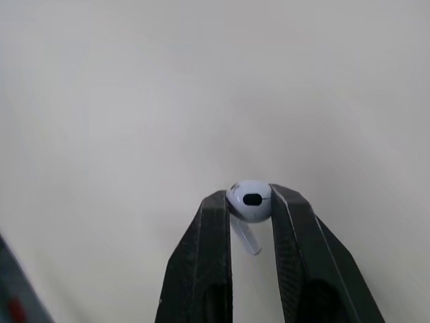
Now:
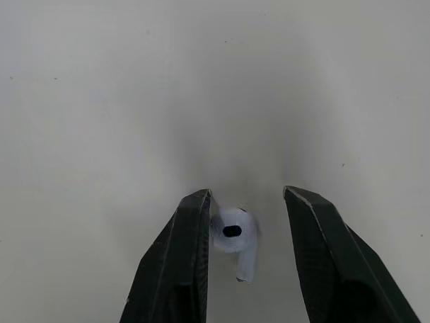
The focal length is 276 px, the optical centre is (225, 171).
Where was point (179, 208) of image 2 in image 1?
on the gripper
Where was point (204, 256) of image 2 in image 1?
on the gripper
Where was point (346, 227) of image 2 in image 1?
on the gripper
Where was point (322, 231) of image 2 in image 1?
on the gripper
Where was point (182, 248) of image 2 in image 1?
on the gripper
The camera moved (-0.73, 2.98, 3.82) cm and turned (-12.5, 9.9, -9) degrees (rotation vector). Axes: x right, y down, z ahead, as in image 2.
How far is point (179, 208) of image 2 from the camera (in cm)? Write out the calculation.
Same point in image 1: it moves with the camera, so can't triangulate
Estimated depth: about 7.8 cm
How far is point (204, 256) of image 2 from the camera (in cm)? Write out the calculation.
Same point in image 1: it moves with the camera, so can't triangulate
Estimated depth: about 7.9 cm
